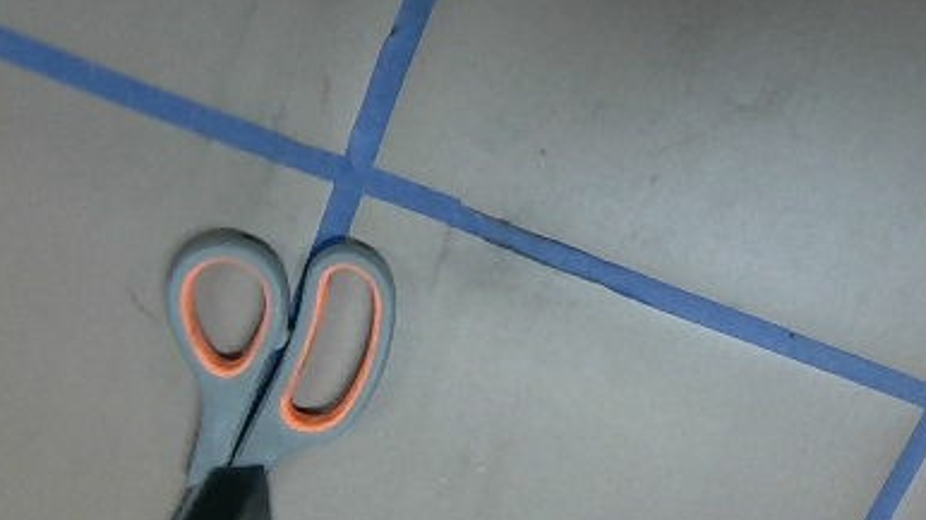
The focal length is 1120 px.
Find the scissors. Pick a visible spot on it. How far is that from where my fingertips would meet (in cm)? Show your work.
Where the fingertips would meet: pixel (609, 475), depth ≈ 15.9 cm
Scissors: pixel (255, 420), depth ≈ 42.1 cm
Ahead = object depth − fingertip depth = 42.1 − 15.9 = 26.2 cm
Right of the fingertips ≈ -11.4 cm
Down from the fingertips ≈ 4.3 cm
Straight-line distance = √(ahead² + right² + down²) = √(26.2² + (-11.4)² + 4.3²) = 28.9 cm
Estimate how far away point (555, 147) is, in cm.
39.9
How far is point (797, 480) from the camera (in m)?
0.441
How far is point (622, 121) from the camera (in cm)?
39.7
